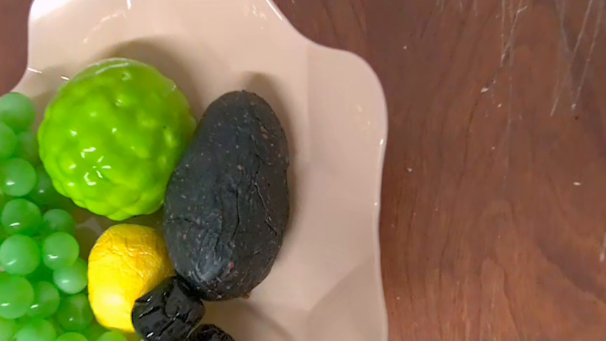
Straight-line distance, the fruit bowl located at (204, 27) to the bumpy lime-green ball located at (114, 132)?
7.1 cm
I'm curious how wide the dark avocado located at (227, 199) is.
5.6 cm
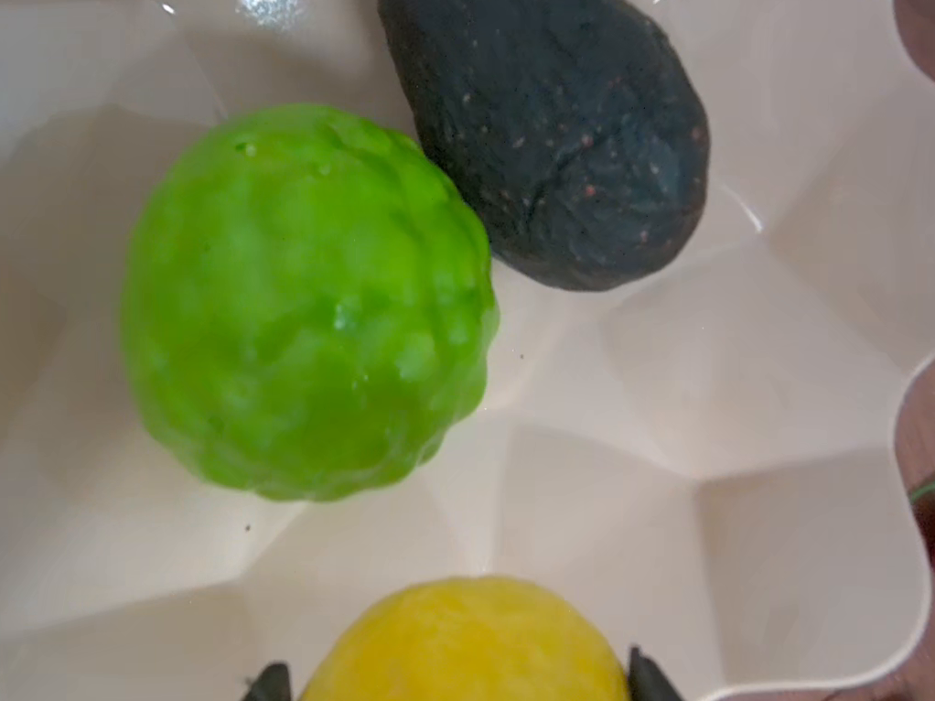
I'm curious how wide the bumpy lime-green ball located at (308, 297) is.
6.7 cm
